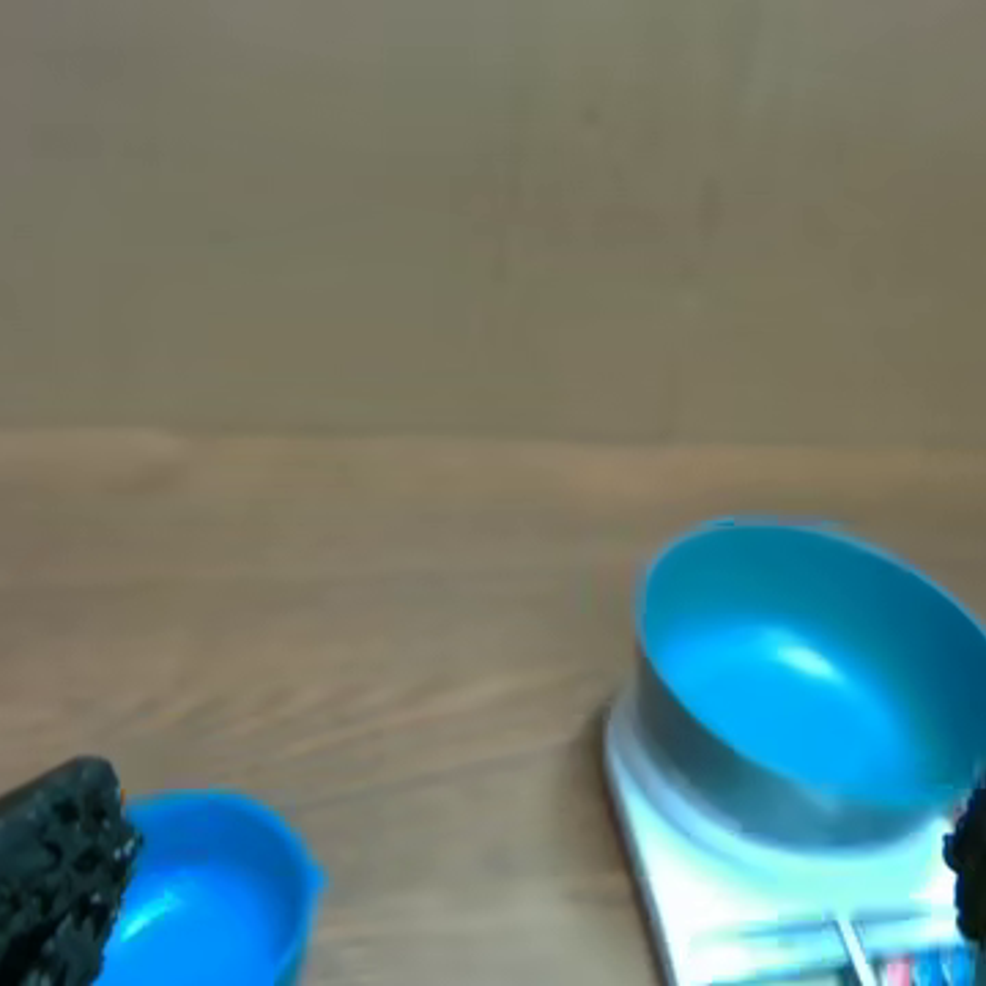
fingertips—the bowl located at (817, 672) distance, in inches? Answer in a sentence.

From the end effector fingertips to the bowl located at (817, 672) it is 15 inches.

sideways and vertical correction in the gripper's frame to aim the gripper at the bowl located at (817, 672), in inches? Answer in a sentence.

The in-plane displacement from the gripper axis to the bowl located at (817, 672) amounts to 5 inches right and 8 inches down.

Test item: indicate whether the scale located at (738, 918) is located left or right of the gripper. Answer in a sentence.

With the gripper as reference, the scale located at (738, 918) sits to the right.

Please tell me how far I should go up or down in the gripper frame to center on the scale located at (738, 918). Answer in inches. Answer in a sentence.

The gripper's vertical error to the scale located at (738, 918), expressed in its own frame, is 9 inches down.

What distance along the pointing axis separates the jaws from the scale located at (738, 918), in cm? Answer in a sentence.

Only counting the approach direction, the scale located at (738, 918) is forward of the fingertip plane by 17 centimetres.

